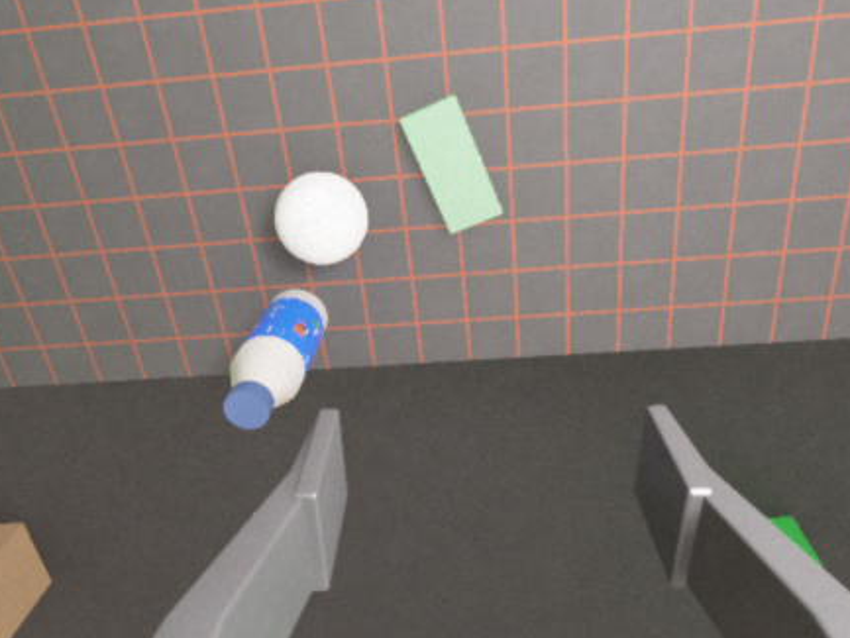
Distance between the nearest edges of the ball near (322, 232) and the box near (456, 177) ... 4.9 centimeters
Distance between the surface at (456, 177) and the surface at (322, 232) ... 10.8 centimeters
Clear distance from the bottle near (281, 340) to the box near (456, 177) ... 12.7 centimeters
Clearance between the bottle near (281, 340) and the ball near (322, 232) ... 4.6 centimeters
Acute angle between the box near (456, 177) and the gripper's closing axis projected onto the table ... 67°
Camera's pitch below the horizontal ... 63°
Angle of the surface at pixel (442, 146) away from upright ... 90°
